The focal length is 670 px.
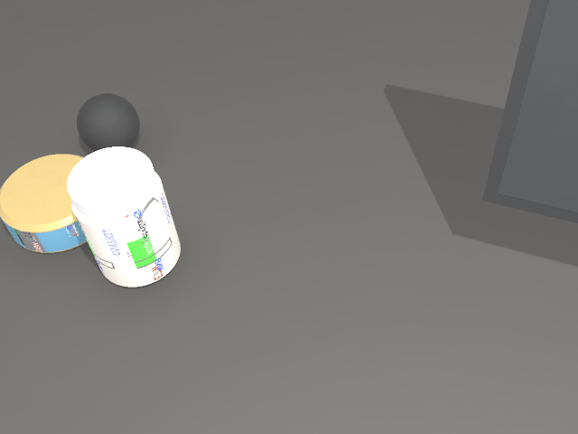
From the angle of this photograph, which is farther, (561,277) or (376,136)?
(376,136)

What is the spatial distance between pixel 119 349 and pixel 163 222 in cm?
9.7

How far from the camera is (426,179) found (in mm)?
581

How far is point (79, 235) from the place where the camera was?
0.55 metres

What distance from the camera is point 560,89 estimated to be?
37.5 cm

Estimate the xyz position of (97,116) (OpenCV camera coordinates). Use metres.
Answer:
(-0.164, -0.086, 0.583)

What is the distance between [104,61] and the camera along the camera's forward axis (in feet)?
2.35

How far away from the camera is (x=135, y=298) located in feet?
1.71

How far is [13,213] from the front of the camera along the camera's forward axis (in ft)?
1.76

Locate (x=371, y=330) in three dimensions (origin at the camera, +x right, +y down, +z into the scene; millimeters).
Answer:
(60, 83, 489)

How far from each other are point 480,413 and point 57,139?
0.45 metres

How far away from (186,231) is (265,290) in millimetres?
91

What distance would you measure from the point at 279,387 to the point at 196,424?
60 mm

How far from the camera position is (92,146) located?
596 millimetres

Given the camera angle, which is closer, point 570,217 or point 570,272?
point 570,217

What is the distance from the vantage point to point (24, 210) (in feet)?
1.77
